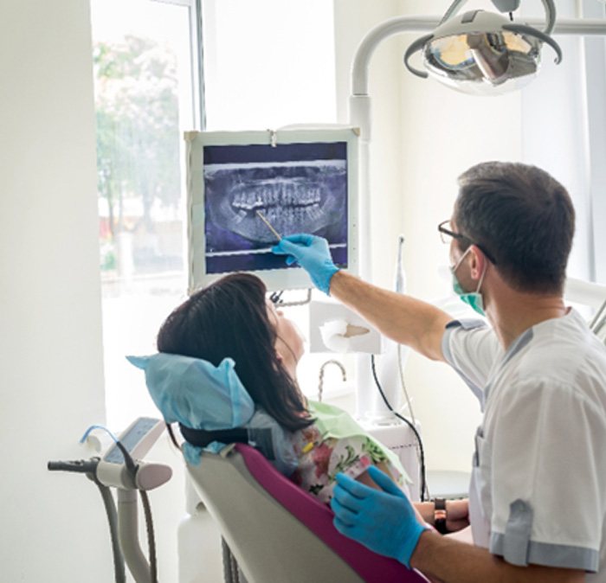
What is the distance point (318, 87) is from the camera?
353cm

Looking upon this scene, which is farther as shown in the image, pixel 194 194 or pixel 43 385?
pixel 43 385

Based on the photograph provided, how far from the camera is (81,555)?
2811 millimetres

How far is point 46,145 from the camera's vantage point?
2.65m

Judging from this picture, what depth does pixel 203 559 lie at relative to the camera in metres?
2.36

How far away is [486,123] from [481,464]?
6.76 ft

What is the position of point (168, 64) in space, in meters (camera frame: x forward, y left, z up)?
(3.38, 0.48, 0.82)

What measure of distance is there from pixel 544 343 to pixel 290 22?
238 centimetres

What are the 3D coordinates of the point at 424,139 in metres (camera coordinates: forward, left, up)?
(3.65, -0.47, 0.59)

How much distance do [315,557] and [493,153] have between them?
7.10 feet

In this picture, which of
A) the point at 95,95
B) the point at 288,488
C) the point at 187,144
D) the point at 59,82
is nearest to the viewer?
the point at 288,488

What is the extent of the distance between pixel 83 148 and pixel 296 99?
1.11 meters

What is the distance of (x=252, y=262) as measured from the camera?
2230mm

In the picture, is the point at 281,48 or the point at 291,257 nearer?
the point at 291,257

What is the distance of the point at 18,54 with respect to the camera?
2584 millimetres

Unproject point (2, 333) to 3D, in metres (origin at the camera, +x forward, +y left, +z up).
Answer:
(2.58, 0.83, -0.12)

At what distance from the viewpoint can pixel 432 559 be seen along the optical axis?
5.04 ft

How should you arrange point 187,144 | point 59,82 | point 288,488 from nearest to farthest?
point 288,488 < point 187,144 < point 59,82

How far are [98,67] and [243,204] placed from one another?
1.29 m

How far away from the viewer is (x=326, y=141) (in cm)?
228

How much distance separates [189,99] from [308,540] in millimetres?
2199

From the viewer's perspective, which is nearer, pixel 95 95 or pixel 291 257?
pixel 291 257

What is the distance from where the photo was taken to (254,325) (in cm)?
176
